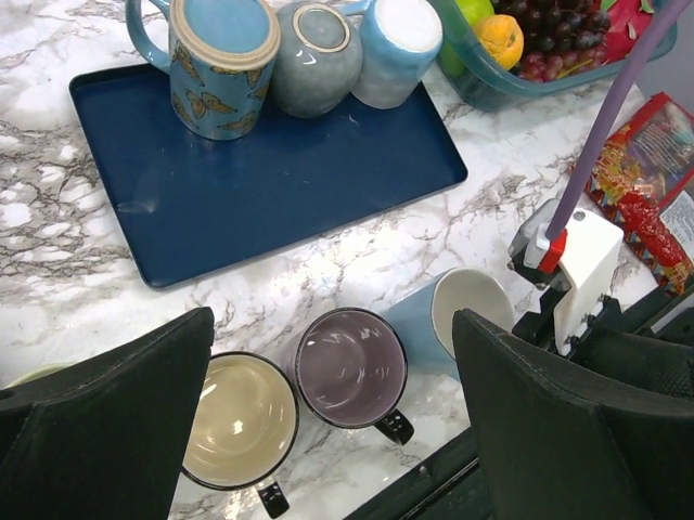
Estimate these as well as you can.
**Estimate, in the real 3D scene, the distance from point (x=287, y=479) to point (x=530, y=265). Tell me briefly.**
About 274 mm, straight-line.

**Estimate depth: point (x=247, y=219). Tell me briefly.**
Approximately 409 mm.

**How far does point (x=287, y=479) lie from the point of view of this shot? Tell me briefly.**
Maybe 366 mm.

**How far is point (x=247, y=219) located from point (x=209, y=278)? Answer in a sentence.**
I get 68 mm.

